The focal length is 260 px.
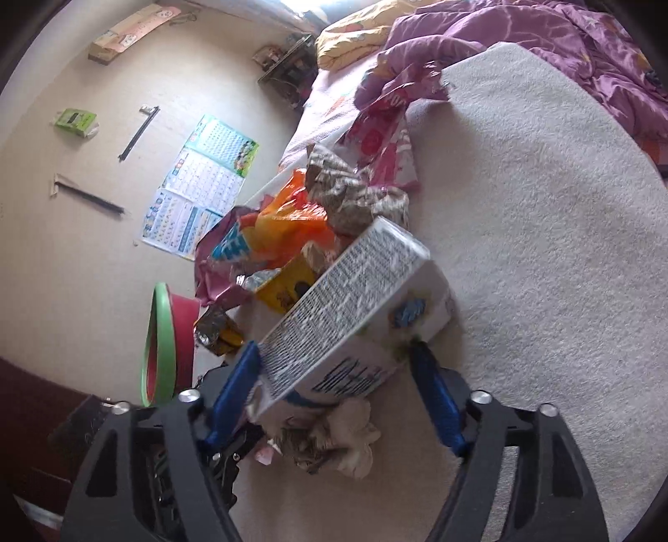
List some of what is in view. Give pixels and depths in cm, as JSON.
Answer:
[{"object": "bin", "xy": [161, 346], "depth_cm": 30.5}, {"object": "crumpled tissue", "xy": [347, 438], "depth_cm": 10.7}]

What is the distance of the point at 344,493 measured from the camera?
125mm

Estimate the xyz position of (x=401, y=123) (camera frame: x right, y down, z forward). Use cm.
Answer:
(5.4, -12.7, 17.3)

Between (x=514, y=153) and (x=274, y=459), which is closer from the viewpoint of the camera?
(x=514, y=153)

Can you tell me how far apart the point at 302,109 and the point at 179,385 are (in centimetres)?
281.4

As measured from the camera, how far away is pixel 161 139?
1306 millimetres

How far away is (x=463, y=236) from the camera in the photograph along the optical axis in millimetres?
134

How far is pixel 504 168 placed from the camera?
12.3cm

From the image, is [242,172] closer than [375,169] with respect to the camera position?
No

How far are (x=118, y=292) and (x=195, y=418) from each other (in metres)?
1.617

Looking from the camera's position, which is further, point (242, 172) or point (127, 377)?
point (242, 172)

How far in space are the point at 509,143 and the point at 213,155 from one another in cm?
203.5

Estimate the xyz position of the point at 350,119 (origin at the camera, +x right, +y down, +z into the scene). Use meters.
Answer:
(0.063, -0.658, 0.897)

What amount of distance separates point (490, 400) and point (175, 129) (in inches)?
84.56

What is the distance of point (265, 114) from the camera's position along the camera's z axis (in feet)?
6.610

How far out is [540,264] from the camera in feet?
0.322

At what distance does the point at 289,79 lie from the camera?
207.5 centimetres

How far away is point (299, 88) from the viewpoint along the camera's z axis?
2130mm
